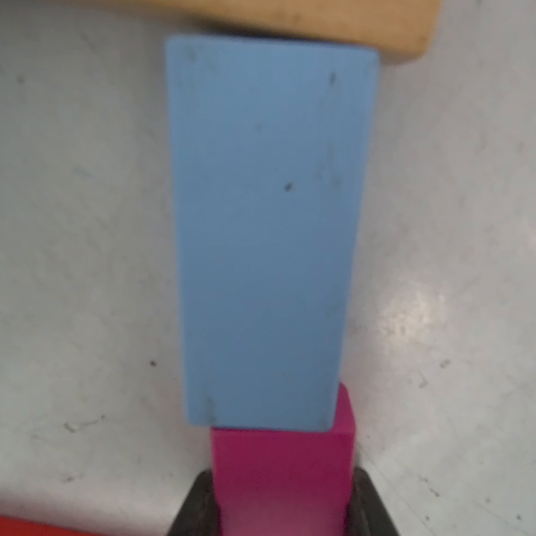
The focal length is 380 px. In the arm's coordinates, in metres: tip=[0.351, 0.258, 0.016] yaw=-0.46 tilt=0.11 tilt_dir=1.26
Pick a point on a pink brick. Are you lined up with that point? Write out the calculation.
Pink brick: pixel (283, 499)
Where the gripper would land: (289, 491)
Gap right in the picture ≈ -0.001 m
Gap up in the picture ≈ 0.013 m (measured in the arm's xy plane; from this camera angle, the point appears below the landing spot)
Picture right, in the arm's axes = (cos(yaw), sin(yaw)) = (cos(-0.46), sin(-0.46)) = (0.896, -0.444)
Picture up, in the arm's axes = (-sin(yaw), cos(yaw)) = (0.444, 0.896)
Move = gap right × picture right + gap up × picture up = -0.001 × (0.896, -0.444) + 0.013 × (0.444, 0.896) = (0.005, 0.012) m
New position = tip + move = (0.351, 0.258) + (0.005, 0.012) = (0.356, 0.270) m
Distance to move = √(0.005² + 0.012²) = 0.013 m
Lined up (within 0.02 m)? 0.013 < 0.02, so yes
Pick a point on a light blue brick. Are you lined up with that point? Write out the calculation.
Light blue brick: pixel (264, 232)
Where the gripper would land: (289, 491)
Gap right in the picture ≈ -0.004 m
Gap up in the picture ≈ 0.067 m
Picture right, in the arm's axes = (cos(yaw), sin(yaw)) = (cos(-0.46), sin(-0.46)) = (0.896, -0.444)
Picture up, in the arm's axes = (-sin(yaw), cos(yaw)) = (0.444, 0.896)
Move = gap right × picture right + gap up × picture up = -0.004 × (0.896, -0.444) + 0.067 × (0.444, 0.896) = (0.026, 0.062) m
New position = tip + move = (0.351, 0.258) + (0.026, 0.062) = (0.377, 0.320) m
Distance to move = √(0.026² + 0.062²) = 0.067 m
Lined up (within 0.02 m)? 0.067 ≥ 0.02, so no
